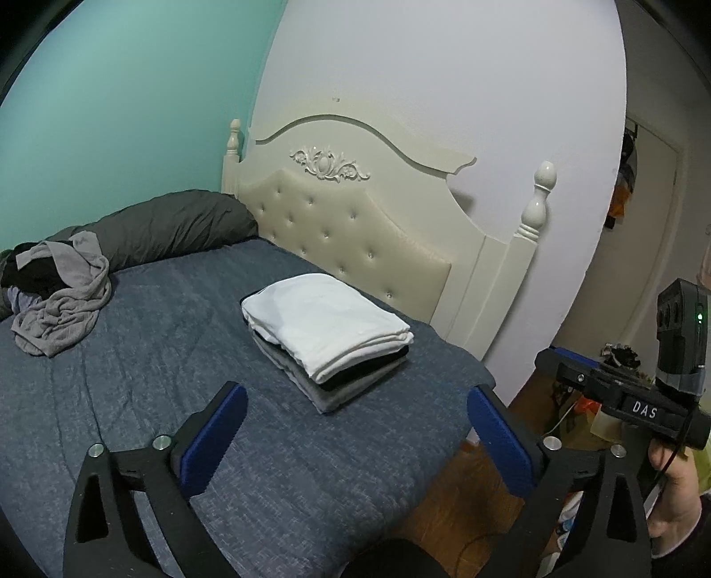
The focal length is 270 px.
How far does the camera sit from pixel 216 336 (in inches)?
26.67

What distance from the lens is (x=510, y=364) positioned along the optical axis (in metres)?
0.836

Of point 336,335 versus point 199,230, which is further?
point 199,230

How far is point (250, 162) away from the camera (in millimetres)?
1140

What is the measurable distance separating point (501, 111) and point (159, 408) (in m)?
1.217

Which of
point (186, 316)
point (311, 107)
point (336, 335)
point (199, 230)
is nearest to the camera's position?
point (336, 335)

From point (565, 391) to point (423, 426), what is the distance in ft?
4.645

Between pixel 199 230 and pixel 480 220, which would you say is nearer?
pixel 480 220

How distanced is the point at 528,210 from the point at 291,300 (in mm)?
665

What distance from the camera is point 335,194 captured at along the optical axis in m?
0.921

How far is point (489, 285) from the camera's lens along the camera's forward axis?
725 millimetres

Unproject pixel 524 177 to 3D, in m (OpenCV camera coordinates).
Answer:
(0.506, -0.368, 0.653)

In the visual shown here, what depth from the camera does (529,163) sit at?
24.67 inches

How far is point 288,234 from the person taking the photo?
112.4cm

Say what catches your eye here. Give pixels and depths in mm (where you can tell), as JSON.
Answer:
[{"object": "cream tufted headboard", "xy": [356, 231], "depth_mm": 920}, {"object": "long dark grey bolster", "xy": [165, 227], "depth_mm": 886}, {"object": "crumpled grey garment", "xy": [67, 298]}, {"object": "blue bed", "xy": [147, 383], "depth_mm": 472}]

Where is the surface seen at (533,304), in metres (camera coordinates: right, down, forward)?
(0.564, 0.020, 0.739)

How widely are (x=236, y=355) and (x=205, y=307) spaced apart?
24.4 centimetres

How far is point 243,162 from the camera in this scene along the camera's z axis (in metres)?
1.175
